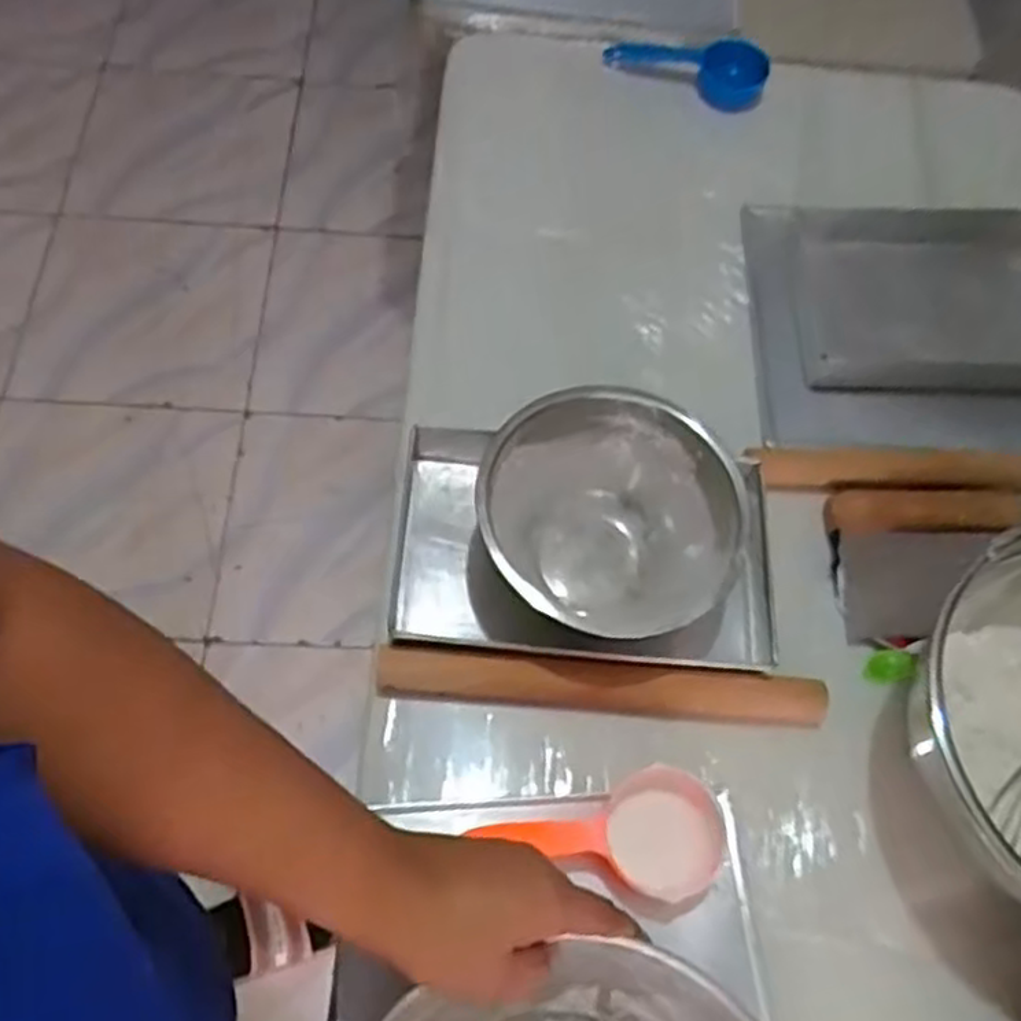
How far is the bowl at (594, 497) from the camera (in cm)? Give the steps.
Edge pixels: (474, 508), (747, 508)
Real size across the line of sight ≈ 19.0 cm
Apparent size = 747 - 474 = 273 px
Focal length ≈ 910 px
Depth = focal length × real size / apparent size = 910 × 19.0 / 273 = 63.3 cm
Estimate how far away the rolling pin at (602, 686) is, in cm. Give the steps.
Edge pixels: (375, 669), (829, 706)
Real size across the line of sight ≈ 30.6 cm
Apparent size = √((829 - 375)² + (706 - 669)²) = 456 px
Depth = focal length × real size / apparent size = 910 × 30.6 / 456 = 61.1 cm
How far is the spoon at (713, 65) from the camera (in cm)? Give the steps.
Edge pixels: (603, 63), (770, 63)
Real size across the line of sight ≈ 16.3 cm
Apparent size = 770 - 603 = 167 px
Depth = focal length × real size / apparent size = 910 × 16.3 / 167 = 88.8 cm
